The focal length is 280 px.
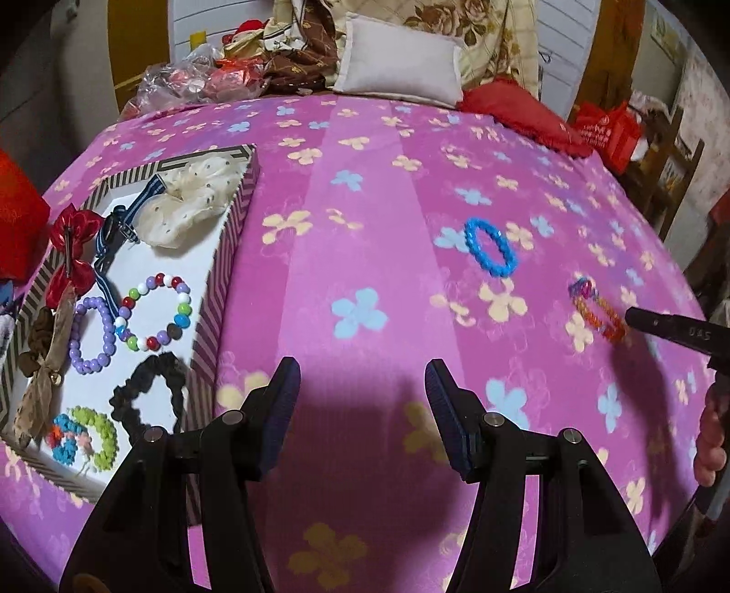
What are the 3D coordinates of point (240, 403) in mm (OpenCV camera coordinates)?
(-69, 61, 143)

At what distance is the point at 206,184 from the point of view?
220 millimetres

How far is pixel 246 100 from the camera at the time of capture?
51.6 cm

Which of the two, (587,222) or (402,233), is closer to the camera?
(402,233)

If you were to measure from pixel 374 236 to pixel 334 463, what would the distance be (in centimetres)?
17.5

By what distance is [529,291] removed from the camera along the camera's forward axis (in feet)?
0.710

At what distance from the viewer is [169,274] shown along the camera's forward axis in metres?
0.189

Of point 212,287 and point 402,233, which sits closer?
point 212,287

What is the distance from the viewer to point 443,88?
26.30 inches

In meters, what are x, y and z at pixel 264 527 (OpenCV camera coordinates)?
(-0.050, 0.119, 0.102)

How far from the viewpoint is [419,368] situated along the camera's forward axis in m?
0.167

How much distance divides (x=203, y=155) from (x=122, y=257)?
0.454ft

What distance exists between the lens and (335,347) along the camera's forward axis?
17.1cm

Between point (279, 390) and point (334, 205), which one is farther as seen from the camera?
point (334, 205)

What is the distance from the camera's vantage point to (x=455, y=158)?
1.190 ft

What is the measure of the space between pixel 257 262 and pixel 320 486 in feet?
0.531

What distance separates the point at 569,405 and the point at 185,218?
328 millimetres

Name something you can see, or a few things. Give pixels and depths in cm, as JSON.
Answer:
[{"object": "bed", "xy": [365, 191], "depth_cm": 27.5}, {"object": "white pillow", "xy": [401, 68], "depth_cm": 63.7}]
